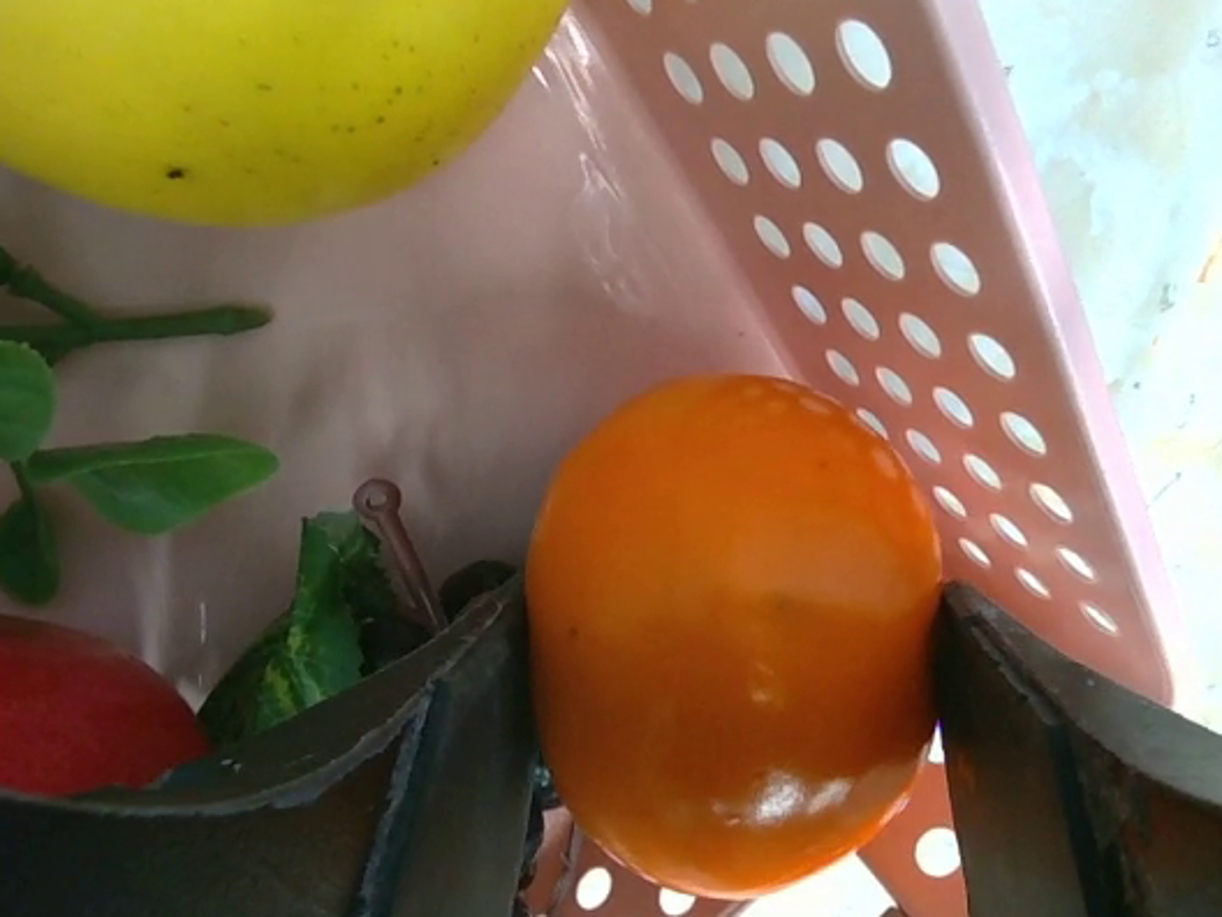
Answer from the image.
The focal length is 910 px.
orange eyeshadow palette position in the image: no orange eyeshadow palette in view
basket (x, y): column 913, row 279
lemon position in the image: column 264, row 47
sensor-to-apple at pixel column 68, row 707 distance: 11 centimetres
